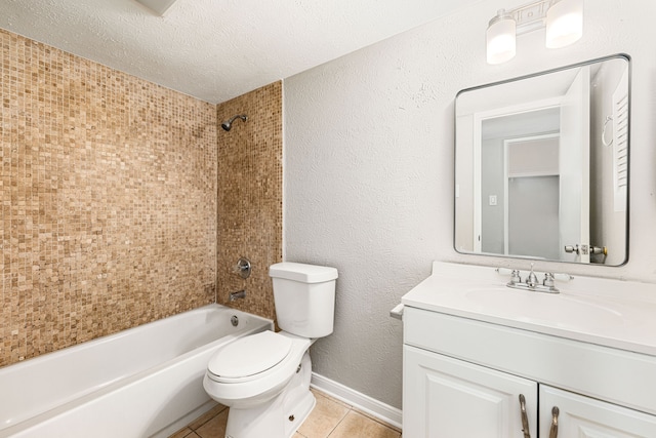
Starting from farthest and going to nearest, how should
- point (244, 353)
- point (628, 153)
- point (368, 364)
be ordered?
1. point (368, 364)
2. point (244, 353)
3. point (628, 153)

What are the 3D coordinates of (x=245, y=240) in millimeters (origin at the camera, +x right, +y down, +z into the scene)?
(-649, 169, 2146)

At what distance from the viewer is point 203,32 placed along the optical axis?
4.71 ft

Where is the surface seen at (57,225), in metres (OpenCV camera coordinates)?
(-1.54, 0.04, 1.56)

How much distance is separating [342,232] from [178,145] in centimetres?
147

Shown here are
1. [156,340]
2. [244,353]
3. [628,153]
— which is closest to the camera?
[628,153]

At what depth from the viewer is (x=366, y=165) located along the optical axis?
159 cm

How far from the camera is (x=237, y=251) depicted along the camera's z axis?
7.25 feet

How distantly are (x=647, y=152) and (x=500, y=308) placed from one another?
0.77 metres

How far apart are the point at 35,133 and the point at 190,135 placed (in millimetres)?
876

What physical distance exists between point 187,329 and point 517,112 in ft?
8.08

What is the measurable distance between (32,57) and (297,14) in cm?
146

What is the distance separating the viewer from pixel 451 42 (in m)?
1.33

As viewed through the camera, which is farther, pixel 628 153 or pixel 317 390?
pixel 317 390

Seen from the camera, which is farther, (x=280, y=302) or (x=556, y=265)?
(x=280, y=302)

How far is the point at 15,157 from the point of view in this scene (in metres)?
1.42

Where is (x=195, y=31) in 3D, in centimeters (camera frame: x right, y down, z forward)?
(-70, -98, 143)

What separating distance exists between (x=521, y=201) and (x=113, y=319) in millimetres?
2431

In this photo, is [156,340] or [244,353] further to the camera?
[156,340]

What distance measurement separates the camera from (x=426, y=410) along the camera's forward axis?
38.6 inches

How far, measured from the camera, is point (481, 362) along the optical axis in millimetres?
875

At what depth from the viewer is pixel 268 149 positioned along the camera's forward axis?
201 cm

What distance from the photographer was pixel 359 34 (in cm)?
147
